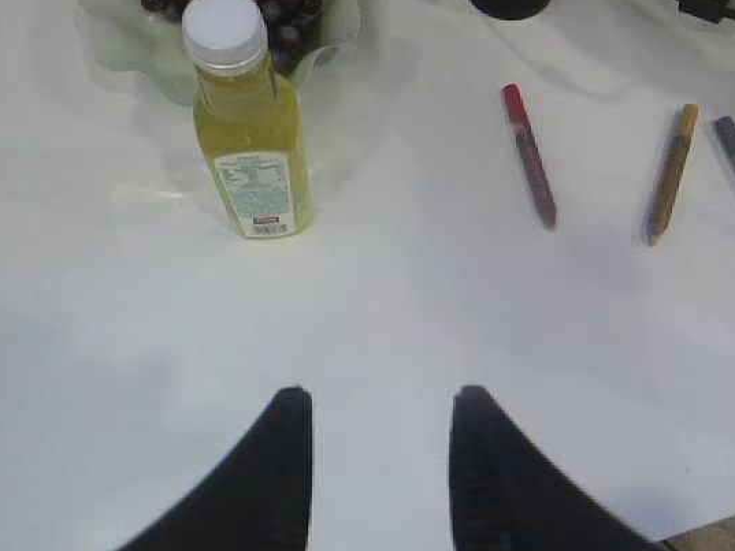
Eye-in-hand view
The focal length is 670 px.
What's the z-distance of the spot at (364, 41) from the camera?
57.8 centimetres.
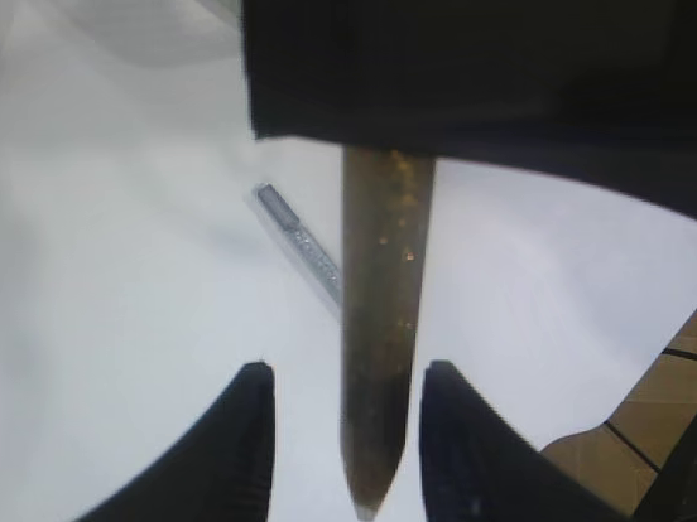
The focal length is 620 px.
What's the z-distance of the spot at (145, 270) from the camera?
39.3 centimetres.
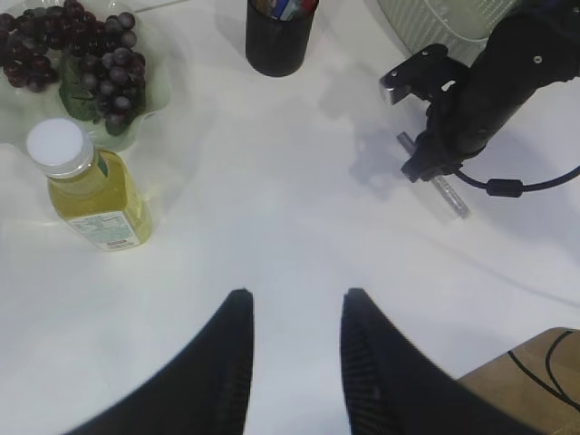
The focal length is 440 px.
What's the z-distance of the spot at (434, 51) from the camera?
42.4 centimetres.
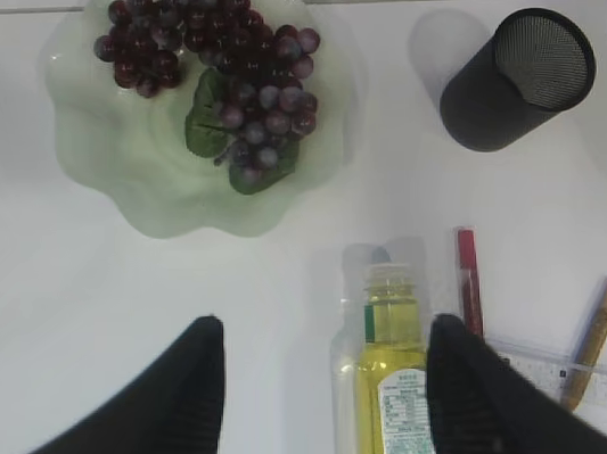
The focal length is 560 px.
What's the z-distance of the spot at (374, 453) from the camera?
39.3 centimetres.
